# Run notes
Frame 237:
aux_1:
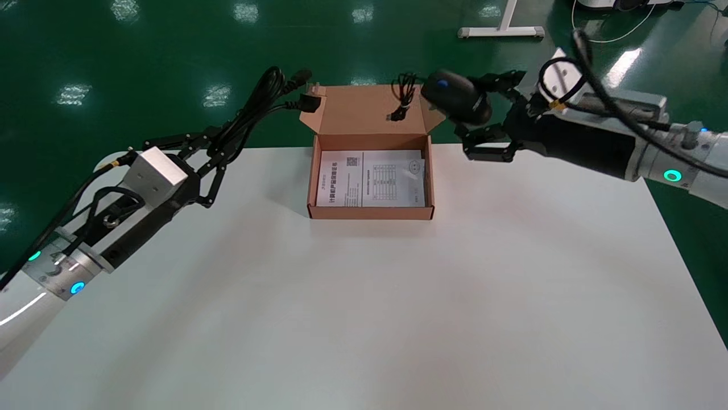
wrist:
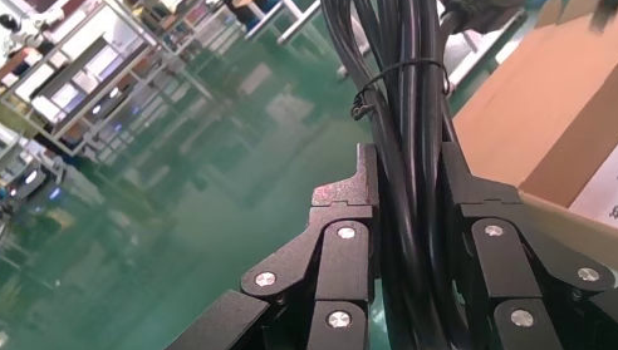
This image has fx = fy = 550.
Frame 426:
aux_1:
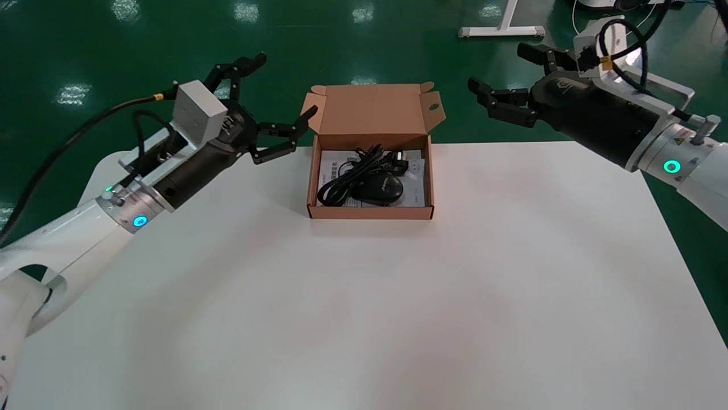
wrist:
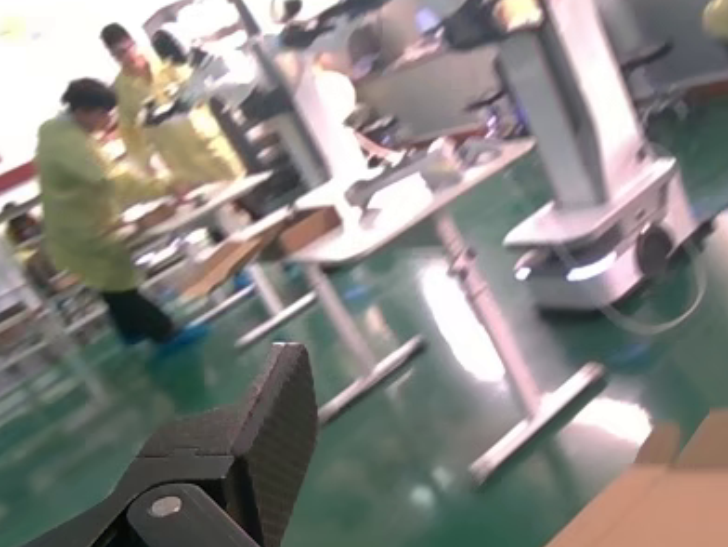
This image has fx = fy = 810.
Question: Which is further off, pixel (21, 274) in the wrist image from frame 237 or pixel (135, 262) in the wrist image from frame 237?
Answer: pixel (21, 274) in the wrist image from frame 237

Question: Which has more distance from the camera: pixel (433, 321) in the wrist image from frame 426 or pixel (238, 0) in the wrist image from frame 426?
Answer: pixel (238, 0) in the wrist image from frame 426

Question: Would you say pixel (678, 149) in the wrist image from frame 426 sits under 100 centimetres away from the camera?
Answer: no

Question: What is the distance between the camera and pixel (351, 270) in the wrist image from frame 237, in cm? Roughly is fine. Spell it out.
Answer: eleven centimetres

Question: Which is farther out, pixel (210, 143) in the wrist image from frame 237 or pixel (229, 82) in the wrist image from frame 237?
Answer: pixel (229, 82) in the wrist image from frame 237

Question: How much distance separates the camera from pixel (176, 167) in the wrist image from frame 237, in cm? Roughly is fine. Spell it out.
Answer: three hundred seventy-four centimetres

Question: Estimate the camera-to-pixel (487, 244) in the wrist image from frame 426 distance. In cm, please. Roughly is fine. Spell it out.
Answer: three hundred forty-two centimetres

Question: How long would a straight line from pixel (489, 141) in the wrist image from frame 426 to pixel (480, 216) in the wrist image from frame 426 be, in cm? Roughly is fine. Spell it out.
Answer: one hundred eighty-two centimetres

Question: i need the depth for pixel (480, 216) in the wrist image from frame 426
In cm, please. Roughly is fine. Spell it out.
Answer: three hundred seventy-six centimetres

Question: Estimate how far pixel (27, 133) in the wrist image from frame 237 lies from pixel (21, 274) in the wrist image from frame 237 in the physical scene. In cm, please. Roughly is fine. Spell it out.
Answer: one hundred seventy-four centimetres

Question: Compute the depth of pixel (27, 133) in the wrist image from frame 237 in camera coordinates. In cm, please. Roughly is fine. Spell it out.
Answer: five hundred fifty-three centimetres

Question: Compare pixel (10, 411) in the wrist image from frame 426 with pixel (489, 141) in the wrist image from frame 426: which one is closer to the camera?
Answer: pixel (489, 141) in the wrist image from frame 426

